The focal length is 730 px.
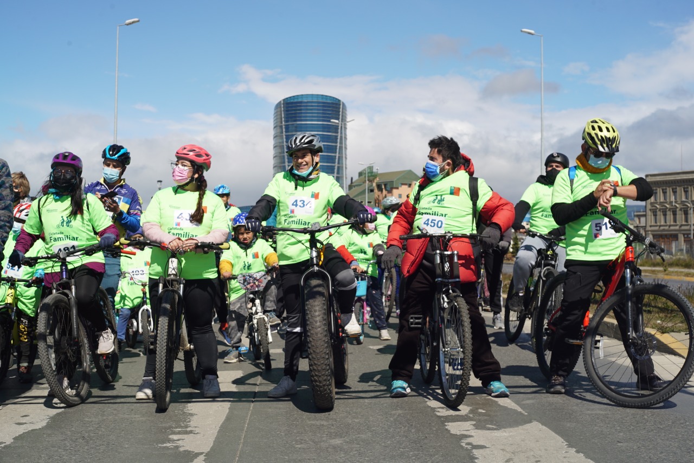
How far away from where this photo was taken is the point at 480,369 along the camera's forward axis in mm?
5902

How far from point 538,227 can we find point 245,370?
3.91 meters

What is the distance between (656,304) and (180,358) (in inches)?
177

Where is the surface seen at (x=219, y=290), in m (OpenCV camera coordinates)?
(-1.09, 0.51, 6.28)

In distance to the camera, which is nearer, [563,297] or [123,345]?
[563,297]

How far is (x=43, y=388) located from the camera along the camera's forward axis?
6.55 meters

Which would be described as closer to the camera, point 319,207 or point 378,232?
point 319,207

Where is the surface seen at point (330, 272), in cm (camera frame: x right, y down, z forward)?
(-14, 34, 611)

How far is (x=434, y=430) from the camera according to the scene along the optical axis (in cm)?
484

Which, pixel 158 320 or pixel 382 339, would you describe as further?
pixel 382 339

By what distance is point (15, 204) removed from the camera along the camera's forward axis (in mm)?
8547

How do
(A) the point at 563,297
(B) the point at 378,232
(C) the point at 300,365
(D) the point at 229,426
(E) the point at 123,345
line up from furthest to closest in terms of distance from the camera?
1. (B) the point at 378,232
2. (E) the point at 123,345
3. (C) the point at 300,365
4. (A) the point at 563,297
5. (D) the point at 229,426

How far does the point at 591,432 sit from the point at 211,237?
318 cm

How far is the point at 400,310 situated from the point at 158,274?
2.05 meters

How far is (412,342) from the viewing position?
605 centimetres

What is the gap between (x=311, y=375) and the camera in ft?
17.6

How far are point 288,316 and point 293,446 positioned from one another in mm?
1758

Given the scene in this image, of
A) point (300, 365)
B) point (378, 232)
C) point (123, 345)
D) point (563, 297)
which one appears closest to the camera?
point (563, 297)

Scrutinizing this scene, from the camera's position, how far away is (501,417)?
5.18 meters

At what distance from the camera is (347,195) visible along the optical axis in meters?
6.31

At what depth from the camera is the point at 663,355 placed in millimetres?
7098

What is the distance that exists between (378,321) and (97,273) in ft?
15.5

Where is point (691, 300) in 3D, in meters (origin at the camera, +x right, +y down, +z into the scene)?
(5.31, 1.06, 11.27)
